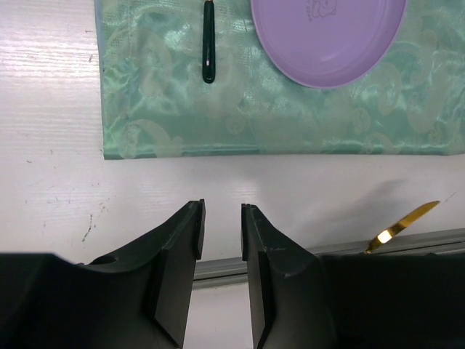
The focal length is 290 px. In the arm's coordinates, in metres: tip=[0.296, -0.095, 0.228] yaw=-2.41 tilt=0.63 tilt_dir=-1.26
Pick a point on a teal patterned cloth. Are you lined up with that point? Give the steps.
Teal patterned cloth: at (405, 108)
Going straight down, the gripper lands at: (178, 137)
Offset right in the image ≈ 0.333 m
Offset up in the image ≈ 0.031 m
Image right, in the arm's axes = (cos(yaw), sin(yaw)) = (cos(-2.41), sin(-2.41)) = (-0.744, -0.668)
Image up, in the arm's axes = (-sin(yaw), cos(yaw)) = (0.668, -0.744)
Move = offset right × image right + offset up × image up = 0.333 × (-0.744, -0.668) + 0.031 × (0.668, -0.744) = (-0.227, -0.246) m
New position = tip + move = (0.296, -0.095) + (-0.227, -0.246) = (0.069, -0.341) m
Length of the move = √((-0.227)² + (-0.246)²) = 0.335 m
Lined up (within 0.02 m)? 0.335 ≥ 0.02, so no
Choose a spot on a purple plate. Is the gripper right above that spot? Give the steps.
Purple plate: at (325, 43)
Going straight down, the gripper lands at: (178, 137)
Offset right in the image ≈ 0.183 m
Offset up in the image ≈ 0.111 m
Image right, in the arm's axes = (cos(yaw), sin(yaw)) = (cos(-2.41), sin(-2.41)) = (-0.744, -0.668)
Image up, in the arm's axes = (-sin(yaw), cos(yaw)) = (0.668, -0.744)
Move = offset right × image right + offset up × image up = 0.183 × (-0.744, -0.668) + 0.111 × (0.668, -0.744) = (-0.062, -0.205) m
New position = tip + move = (0.296, -0.095) + (-0.062, -0.205) = (0.234, -0.300) m
Length of the move = √((-0.062)² + (-0.205)²) = 0.214 m
Lined up (within 0.02 m)? 0.214 ≥ 0.02, so no
